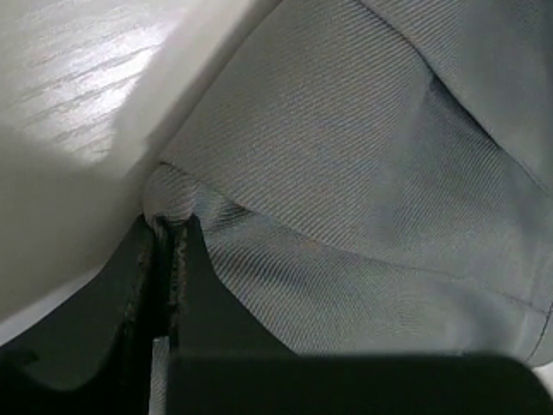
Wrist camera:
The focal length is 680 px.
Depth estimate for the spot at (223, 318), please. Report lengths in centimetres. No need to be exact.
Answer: 9 centimetres
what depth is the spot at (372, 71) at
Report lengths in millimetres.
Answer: 161 millimetres
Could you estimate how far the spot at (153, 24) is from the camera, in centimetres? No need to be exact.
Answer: 13 centimetres
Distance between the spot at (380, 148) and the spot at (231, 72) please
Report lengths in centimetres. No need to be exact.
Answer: 5 centimetres
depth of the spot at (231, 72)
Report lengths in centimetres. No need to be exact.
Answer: 15 centimetres
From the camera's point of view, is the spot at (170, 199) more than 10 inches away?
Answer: nope
